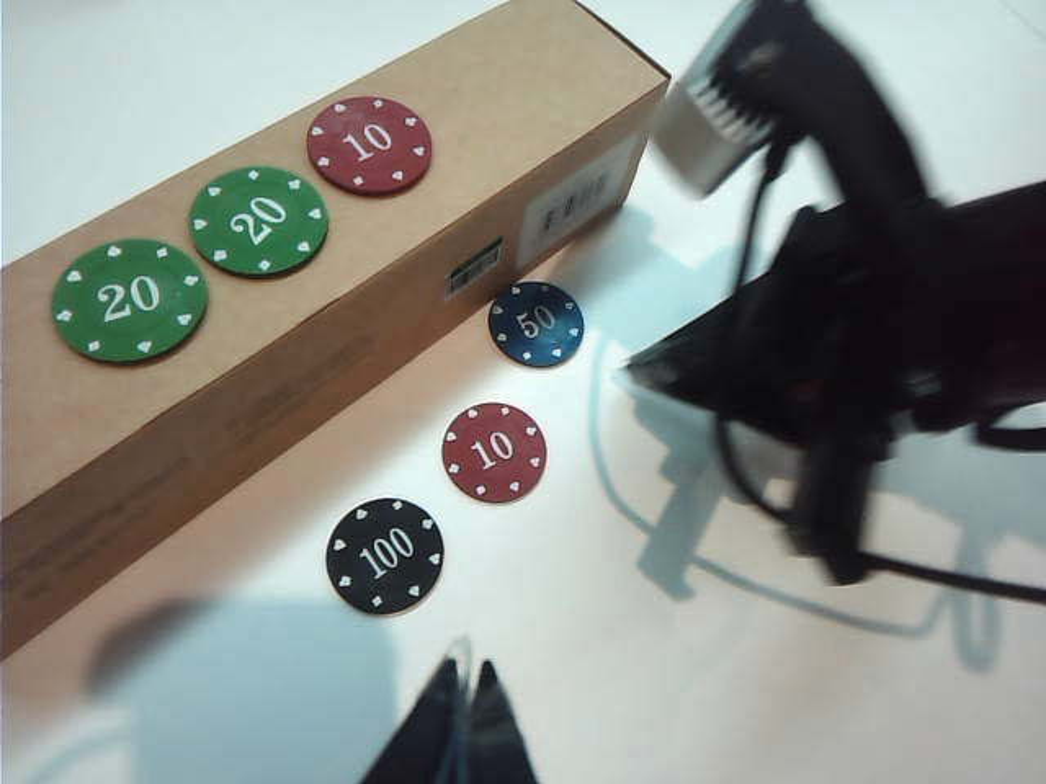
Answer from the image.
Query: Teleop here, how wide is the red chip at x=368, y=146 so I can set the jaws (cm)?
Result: 3.8 cm.
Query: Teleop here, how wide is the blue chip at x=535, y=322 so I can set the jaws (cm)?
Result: 3.8 cm.
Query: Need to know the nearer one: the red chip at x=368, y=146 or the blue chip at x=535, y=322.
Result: The red chip.
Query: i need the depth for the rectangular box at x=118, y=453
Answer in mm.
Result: 189 mm.
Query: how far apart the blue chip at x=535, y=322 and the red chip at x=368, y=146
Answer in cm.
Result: 9.5 cm.
